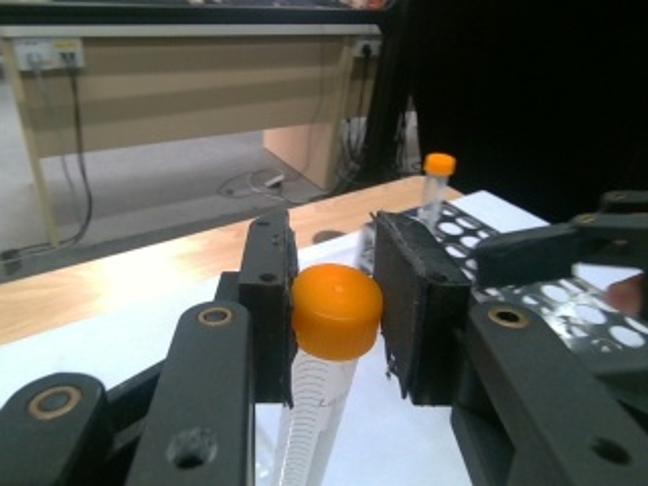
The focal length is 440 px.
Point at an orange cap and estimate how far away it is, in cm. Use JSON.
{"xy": [337, 292], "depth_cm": 8.8}
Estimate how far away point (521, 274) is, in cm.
18.5
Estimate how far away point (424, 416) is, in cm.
29.9
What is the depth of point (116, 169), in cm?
209.6
